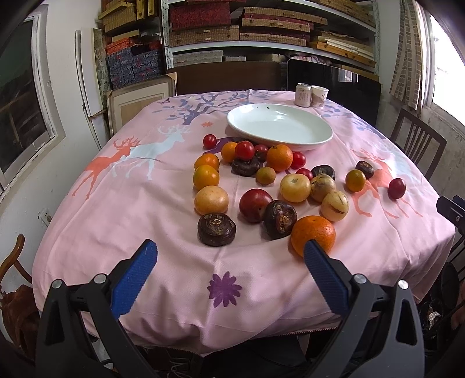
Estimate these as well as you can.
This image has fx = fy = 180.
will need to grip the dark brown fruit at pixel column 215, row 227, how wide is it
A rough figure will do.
The dark brown fruit at pixel column 215, row 227: about 42 millimeters.
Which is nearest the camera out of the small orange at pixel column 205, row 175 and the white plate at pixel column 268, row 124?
The small orange is closer to the camera.
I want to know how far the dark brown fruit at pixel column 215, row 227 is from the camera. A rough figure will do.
About 186 millimeters from the camera.
